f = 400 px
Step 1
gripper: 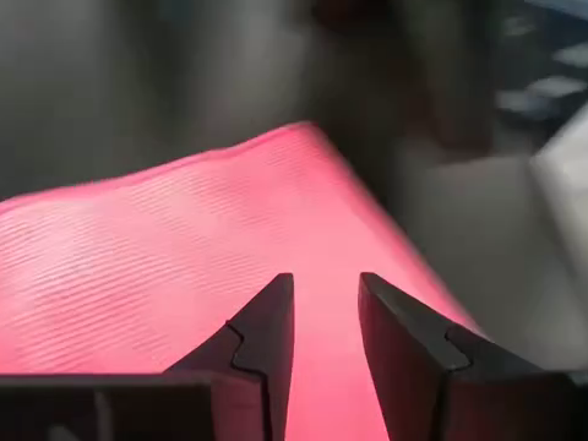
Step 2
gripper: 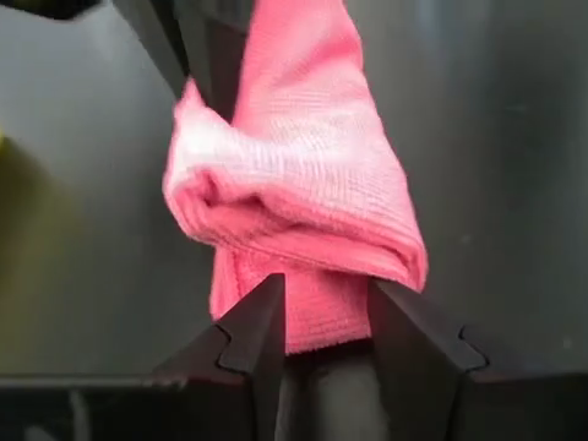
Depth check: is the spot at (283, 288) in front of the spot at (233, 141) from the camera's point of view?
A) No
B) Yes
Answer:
B
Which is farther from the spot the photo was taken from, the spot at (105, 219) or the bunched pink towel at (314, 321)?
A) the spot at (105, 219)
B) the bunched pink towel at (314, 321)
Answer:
A
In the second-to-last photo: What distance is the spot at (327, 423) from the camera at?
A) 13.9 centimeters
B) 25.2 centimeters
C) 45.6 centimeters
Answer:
A
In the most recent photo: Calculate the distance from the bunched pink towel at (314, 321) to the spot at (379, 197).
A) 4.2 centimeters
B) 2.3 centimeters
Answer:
A
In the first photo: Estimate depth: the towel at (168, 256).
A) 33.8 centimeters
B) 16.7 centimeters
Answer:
B
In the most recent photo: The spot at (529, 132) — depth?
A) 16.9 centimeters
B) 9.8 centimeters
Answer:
A
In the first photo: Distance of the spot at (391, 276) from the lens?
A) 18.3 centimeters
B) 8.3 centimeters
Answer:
A
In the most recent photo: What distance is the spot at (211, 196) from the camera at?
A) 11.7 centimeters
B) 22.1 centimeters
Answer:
A
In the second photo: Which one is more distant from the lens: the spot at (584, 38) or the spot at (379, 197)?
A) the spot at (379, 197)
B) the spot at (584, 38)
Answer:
B
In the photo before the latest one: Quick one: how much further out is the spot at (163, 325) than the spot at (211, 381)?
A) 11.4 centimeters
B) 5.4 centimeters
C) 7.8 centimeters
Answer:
A
